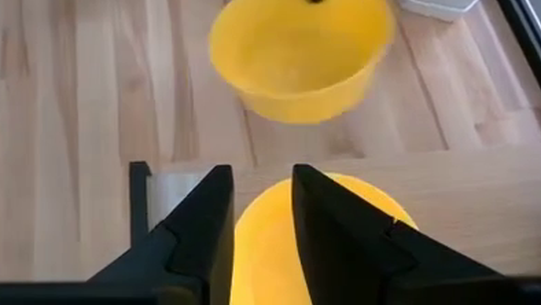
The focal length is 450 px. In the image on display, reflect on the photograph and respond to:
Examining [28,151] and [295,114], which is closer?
[295,114]

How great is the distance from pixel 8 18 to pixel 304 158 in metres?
0.40

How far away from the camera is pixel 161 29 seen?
0.53 metres

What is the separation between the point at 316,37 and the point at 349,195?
0.27 m

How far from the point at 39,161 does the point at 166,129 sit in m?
0.14

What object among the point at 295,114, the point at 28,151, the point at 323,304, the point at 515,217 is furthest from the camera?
the point at 28,151

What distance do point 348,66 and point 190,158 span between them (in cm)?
22.0

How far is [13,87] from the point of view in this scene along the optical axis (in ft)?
1.60

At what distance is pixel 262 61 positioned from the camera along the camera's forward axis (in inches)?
13.56

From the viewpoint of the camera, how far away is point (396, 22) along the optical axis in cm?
56.4

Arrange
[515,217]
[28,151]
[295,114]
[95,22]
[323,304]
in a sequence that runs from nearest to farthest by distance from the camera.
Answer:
[323,304] → [295,114] → [515,217] → [28,151] → [95,22]

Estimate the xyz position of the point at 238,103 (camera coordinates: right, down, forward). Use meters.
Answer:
(-0.038, -0.056, 0.508)

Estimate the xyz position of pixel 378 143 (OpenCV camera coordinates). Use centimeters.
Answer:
(11.8, -1.1, 50.7)

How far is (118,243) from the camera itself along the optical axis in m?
0.44

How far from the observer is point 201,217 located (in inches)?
3.01

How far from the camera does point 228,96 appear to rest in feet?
1.67

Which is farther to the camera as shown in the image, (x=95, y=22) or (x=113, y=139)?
(x=95, y=22)

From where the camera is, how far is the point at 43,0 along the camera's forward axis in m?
0.53

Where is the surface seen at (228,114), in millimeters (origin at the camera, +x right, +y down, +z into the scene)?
(-48, -43, 503)

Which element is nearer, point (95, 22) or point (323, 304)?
point (323, 304)

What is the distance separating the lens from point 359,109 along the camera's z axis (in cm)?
51.9

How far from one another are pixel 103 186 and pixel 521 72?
0.50 meters

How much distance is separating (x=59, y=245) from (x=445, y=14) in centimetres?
51.7
